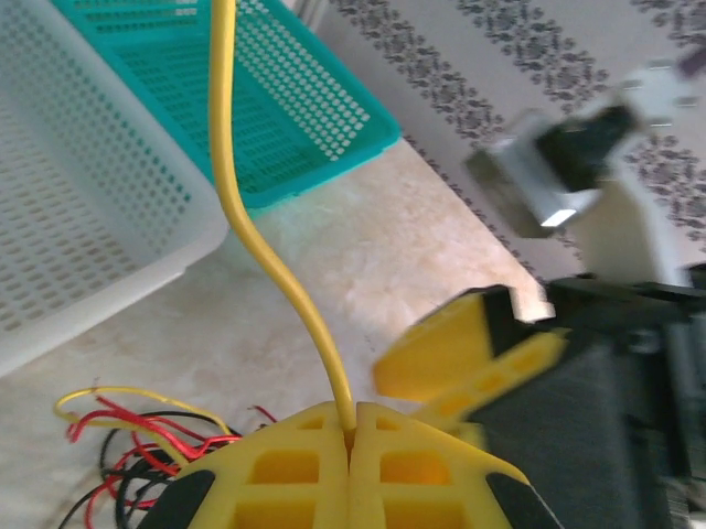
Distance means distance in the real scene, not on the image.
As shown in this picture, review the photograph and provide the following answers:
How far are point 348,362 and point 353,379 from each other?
1.8cm

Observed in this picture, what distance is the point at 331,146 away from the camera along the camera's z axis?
55.7cm

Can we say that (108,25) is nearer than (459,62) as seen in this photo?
Yes

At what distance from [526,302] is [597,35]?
358mm

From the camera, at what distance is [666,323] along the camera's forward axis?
0.105 m

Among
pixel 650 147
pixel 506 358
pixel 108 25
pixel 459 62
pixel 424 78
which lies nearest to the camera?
pixel 506 358

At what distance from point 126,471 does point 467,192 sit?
636mm

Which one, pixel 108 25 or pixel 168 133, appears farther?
pixel 108 25

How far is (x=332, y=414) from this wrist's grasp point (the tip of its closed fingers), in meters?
0.012

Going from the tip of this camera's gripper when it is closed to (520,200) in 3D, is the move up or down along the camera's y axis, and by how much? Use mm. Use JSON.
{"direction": "up", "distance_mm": 58}

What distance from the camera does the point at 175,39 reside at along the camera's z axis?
1.848ft

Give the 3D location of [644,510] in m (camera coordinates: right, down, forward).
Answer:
(0.073, 0.059, 0.105)

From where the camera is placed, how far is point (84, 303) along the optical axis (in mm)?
255

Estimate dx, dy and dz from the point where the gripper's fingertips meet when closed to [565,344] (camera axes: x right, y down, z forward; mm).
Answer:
(55, -15, 17)

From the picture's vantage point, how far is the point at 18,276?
13.18 inches

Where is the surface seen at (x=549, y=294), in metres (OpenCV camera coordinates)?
(0.079, 0.010, 0.168)

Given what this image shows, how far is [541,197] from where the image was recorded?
0.472 ft

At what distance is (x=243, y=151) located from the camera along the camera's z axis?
0.517 metres

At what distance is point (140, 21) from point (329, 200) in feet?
1.035

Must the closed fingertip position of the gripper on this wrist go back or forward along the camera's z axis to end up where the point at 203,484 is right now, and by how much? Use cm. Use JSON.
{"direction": "back", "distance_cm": 3.3}

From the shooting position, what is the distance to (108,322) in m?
0.355

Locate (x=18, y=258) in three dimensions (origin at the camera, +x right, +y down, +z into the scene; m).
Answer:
(-0.260, -0.008, 0.341)

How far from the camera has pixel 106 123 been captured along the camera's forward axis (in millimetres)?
361

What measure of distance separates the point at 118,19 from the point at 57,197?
0.850ft

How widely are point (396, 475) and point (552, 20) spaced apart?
0.665m

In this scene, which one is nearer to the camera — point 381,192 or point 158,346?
point 158,346

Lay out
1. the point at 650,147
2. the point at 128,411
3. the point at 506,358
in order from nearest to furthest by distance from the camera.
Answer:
the point at 506,358, the point at 128,411, the point at 650,147
